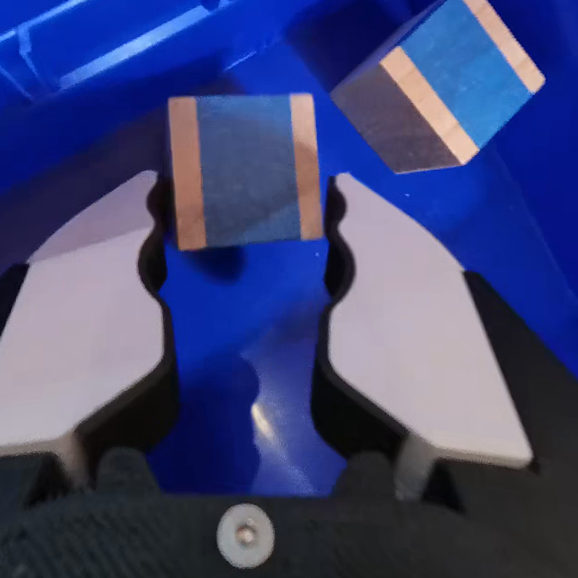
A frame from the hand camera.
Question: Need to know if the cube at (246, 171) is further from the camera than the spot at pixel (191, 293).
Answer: no

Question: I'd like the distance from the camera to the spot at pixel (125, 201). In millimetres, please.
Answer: 108mm

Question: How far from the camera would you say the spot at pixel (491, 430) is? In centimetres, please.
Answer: 7.3cm

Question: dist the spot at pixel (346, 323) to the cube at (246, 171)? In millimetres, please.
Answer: 51mm

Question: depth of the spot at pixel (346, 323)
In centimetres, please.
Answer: 8.5cm

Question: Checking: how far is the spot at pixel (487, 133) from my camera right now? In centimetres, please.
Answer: 13.9cm

